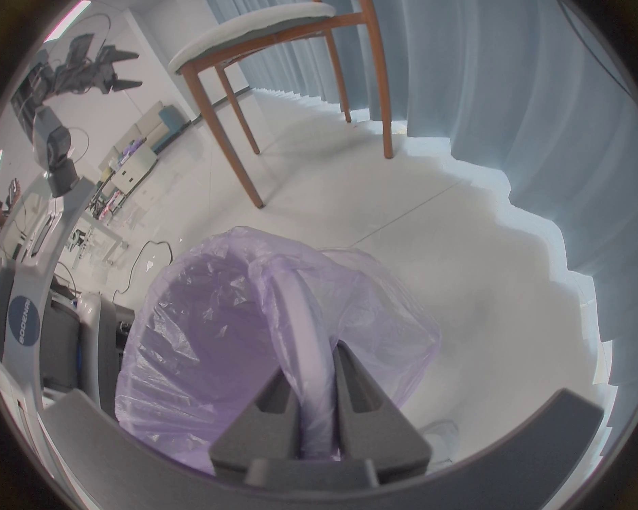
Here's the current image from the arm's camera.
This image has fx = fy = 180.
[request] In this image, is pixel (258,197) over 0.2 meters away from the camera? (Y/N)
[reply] Y
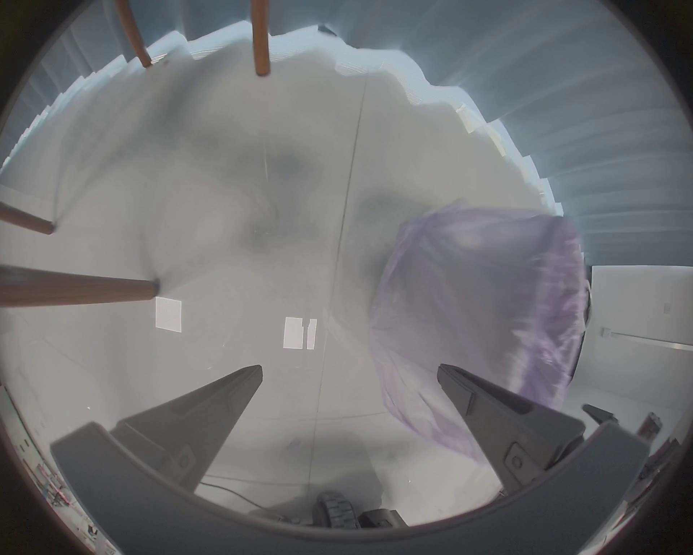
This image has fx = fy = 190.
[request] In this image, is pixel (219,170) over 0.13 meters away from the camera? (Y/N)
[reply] Y
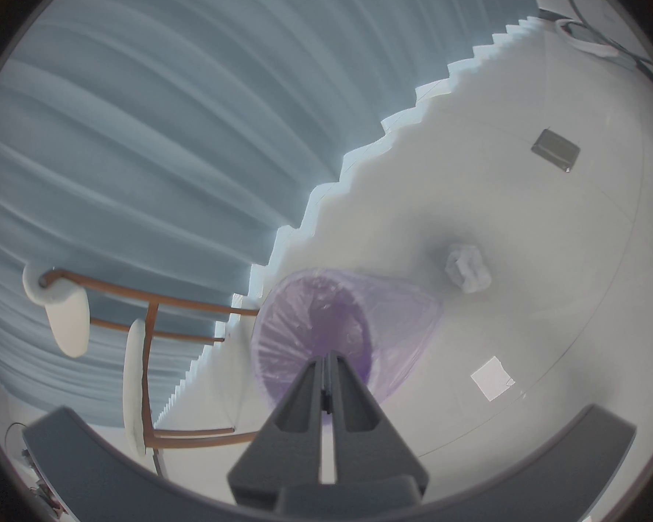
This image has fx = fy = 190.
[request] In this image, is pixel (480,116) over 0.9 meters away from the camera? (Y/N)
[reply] N
